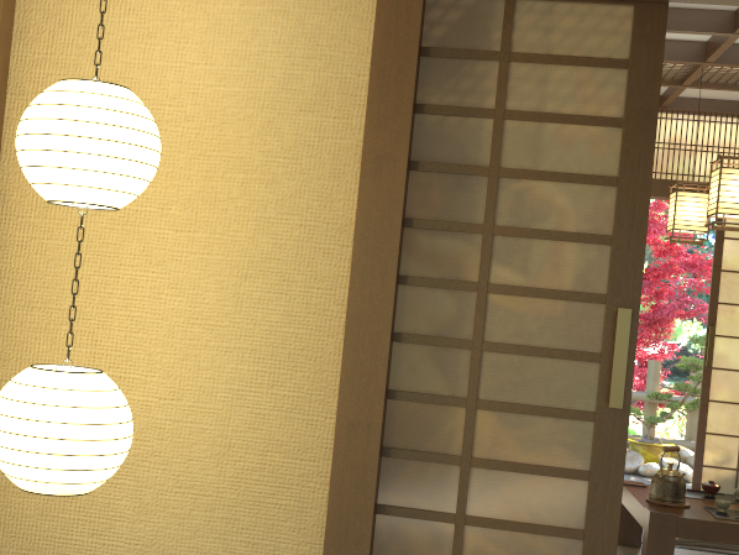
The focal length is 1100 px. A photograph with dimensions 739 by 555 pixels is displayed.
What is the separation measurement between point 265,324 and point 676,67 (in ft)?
16.1

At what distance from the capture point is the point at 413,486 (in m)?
3.43

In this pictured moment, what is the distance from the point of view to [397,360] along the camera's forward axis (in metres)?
3.45

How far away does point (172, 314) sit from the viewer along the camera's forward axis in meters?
3.38

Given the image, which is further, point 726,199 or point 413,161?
point 726,199

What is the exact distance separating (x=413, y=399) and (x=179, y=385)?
73 centimetres

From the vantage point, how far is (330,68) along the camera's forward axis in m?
3.36

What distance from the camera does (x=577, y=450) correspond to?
3.40m

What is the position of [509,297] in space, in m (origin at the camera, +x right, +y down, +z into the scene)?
(0.43, 0.06, 3.43)

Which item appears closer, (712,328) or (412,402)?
(412,402)

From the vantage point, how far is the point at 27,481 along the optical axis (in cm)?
258

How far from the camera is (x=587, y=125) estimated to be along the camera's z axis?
11.2ft

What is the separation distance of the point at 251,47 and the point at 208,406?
1.12 m

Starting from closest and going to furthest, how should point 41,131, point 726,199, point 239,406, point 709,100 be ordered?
point 41,131, point 239,406, point 726,199, point 709,100

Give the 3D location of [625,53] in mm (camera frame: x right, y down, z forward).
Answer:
(781, -684, 3420)

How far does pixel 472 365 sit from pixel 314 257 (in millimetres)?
594

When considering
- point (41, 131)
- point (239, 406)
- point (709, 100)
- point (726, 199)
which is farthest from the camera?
point (709, 100)

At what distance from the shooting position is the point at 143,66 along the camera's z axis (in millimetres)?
3407

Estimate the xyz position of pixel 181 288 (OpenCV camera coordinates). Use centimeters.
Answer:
(-59, 3, 338)

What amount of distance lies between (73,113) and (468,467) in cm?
165

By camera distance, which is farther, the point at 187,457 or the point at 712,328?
the point at 712,328

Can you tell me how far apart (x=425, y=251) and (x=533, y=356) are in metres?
0.46

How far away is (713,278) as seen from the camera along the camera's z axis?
859 centimetres
